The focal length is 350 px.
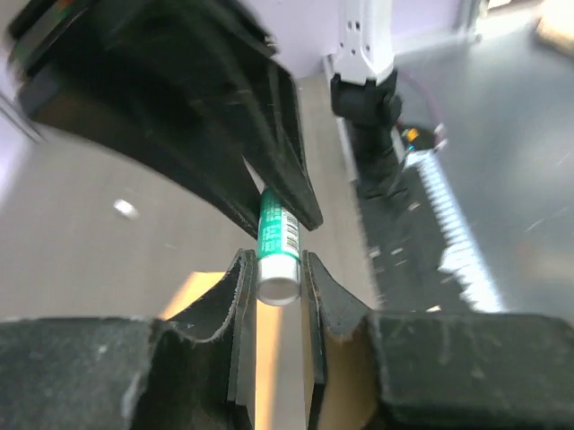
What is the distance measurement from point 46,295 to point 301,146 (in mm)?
567

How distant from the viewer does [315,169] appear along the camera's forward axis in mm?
577

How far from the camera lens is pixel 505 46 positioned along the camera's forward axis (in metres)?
0.645

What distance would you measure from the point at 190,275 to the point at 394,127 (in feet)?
1.177

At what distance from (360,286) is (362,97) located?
0.783ft

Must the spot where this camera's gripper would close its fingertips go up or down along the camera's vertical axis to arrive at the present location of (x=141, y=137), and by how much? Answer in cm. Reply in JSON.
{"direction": "up", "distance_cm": 4.9}

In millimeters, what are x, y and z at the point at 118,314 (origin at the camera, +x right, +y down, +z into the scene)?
(-242, 140, 500)

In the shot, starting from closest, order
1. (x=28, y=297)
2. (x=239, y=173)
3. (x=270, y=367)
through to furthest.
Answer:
1. (x=239, y=173)
2. (x=270, y=367)
3. (x=28, y=297)

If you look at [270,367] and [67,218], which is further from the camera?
[67,218]

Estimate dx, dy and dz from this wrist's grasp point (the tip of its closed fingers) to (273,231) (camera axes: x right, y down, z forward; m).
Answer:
(-0.003, -0.012, 0.002)

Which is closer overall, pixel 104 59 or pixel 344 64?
pixel 104 59

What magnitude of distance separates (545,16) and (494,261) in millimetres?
541

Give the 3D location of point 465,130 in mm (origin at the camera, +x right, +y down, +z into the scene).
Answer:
(278, -136, 549)

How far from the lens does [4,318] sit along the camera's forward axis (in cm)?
54.8

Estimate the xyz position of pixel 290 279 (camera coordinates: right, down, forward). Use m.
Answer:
(0.001, 0.024, 0.136)

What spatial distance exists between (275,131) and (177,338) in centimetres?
12.7

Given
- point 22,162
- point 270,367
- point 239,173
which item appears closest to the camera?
point 239,173

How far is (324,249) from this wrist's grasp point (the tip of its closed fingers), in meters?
0.339

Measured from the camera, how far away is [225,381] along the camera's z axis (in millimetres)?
73

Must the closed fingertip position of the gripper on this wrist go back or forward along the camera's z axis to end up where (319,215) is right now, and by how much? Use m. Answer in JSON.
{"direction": "forward", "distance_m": 0.021}

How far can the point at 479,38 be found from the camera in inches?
26.66

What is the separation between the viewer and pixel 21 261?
61.8cm

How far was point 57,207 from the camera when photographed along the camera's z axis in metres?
0.688

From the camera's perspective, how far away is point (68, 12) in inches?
4.11

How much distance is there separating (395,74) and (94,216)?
1.835 ft

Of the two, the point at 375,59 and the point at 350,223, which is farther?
the point at 350,223

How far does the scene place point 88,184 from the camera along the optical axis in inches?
27.84
